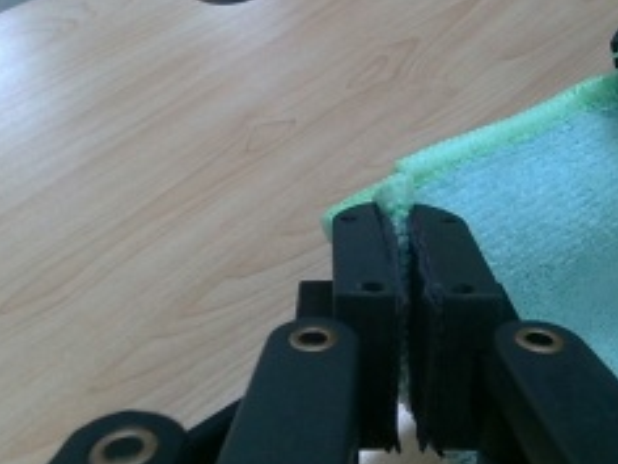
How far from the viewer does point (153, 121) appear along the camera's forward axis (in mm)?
290

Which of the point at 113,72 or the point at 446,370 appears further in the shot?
the point at 113,72

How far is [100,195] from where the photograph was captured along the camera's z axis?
0.258 metres

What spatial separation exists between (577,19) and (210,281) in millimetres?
270

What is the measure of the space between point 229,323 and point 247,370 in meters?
0.021

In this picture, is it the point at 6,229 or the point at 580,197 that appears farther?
the point at 6,229

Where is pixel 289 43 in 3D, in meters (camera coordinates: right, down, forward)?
(-0.010, -0.107, 0.330)

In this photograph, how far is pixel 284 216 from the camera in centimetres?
24.3

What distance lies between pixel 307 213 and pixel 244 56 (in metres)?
0.126

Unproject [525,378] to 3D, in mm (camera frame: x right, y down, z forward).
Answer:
(25, 17, 63)

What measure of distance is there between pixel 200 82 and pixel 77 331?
15.4 centimetres

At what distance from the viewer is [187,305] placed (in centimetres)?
21.6

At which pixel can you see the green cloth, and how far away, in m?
(572,224), 0.115 m

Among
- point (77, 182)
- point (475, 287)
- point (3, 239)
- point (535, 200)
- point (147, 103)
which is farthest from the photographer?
point (147, 103)

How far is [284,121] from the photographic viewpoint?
284mm

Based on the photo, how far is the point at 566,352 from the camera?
0.218 feet

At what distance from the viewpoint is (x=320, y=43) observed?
32.8 cm

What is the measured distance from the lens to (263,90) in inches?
11.92
